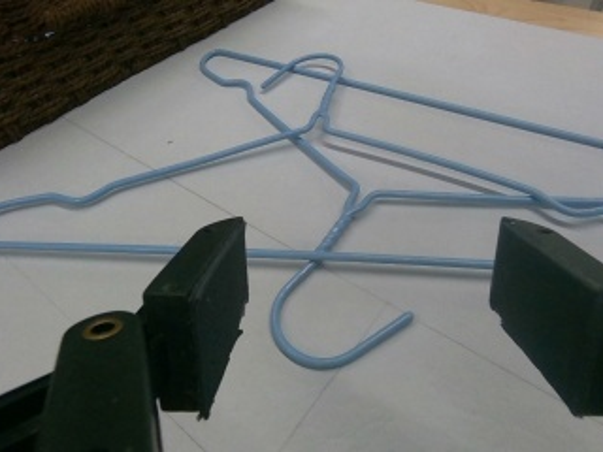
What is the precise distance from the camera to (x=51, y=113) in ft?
1.039

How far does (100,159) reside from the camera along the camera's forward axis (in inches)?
11.19

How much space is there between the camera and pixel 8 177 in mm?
283

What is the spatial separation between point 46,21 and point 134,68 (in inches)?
2.84

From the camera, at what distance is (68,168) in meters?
0.281

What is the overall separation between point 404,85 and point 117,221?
0.702 feet

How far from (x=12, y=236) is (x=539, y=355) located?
0.895ft

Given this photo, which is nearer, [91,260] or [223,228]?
[223,228]

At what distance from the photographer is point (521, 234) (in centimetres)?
8.7

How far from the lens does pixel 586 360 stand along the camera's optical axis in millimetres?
67

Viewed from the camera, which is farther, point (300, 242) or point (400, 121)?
point (400, 121)

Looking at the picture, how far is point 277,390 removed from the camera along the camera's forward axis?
0.168 meters

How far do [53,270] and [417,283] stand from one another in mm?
189

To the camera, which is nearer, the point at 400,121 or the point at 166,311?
the point at 166,311

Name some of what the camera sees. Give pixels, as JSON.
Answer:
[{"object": "crossed light-blue wire hangers", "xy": [349, 202]}]

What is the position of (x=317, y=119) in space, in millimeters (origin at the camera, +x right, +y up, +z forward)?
(12, 74, 284)

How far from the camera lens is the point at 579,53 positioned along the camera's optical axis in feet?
0.970

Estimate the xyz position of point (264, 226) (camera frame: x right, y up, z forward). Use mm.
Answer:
(-19, 0, 226)
